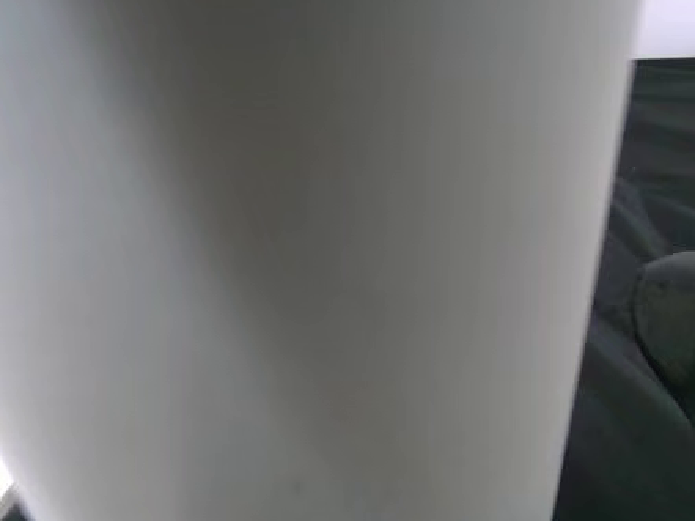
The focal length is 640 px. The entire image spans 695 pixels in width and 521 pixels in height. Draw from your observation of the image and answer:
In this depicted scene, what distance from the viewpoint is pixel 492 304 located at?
59 millimetres

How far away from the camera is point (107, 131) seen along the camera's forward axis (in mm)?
49

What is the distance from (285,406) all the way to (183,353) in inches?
0.40

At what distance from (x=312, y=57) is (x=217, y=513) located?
44 millimetres

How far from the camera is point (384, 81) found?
47mm

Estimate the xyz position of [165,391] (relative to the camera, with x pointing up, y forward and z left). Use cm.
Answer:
(-1.2, 5.8, 1.6)

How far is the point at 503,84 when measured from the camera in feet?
0.163

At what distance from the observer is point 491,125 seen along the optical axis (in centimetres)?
5.1

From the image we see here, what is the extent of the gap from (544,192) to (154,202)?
0.114 feet

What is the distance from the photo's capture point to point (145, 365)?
2.26 inches

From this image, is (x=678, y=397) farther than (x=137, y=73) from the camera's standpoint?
Yes

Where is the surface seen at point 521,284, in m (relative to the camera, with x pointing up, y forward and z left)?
(-0.002, 0.060, -0.017)

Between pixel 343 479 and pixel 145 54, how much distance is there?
0.042 metres

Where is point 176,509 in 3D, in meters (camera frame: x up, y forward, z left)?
(-0.024, 0.064, 0.016)

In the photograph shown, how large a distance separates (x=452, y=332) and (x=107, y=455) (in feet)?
0.114

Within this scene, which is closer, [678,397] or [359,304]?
[359,304]

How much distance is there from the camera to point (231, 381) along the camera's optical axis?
2.25 inches

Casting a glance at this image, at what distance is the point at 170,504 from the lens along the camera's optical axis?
0.064m

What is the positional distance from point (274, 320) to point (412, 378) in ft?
0.046

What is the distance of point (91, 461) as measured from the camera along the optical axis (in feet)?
0.210

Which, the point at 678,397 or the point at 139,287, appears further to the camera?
the point at 678,397
